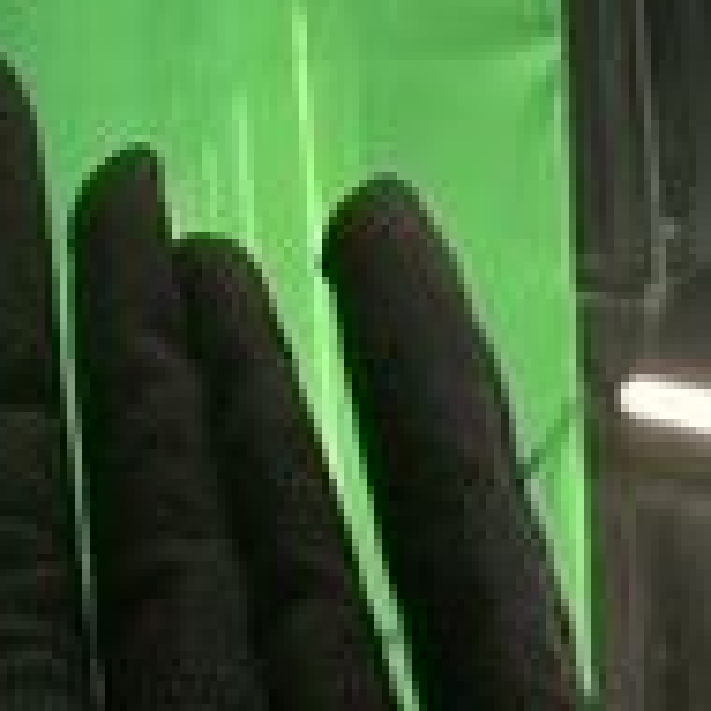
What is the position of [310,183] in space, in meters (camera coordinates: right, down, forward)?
(-0.078, -0.162, 1.410)

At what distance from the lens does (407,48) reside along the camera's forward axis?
57.86 inches

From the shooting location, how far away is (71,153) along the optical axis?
130.7 centimetres

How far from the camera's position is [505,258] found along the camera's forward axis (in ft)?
4.921

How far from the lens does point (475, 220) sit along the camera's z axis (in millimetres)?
1488

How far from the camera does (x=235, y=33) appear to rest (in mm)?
1382

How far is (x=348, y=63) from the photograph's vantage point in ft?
4.716

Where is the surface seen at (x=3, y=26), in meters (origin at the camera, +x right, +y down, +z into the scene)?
(-0.538, -0.283, 1.247)

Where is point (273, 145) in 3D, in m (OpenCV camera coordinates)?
(-0.139, -0.195, 1.394)

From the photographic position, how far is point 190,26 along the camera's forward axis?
136.1 cm

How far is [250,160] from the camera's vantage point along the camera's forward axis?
4.531 ft

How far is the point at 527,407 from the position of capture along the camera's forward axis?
149.8 cm
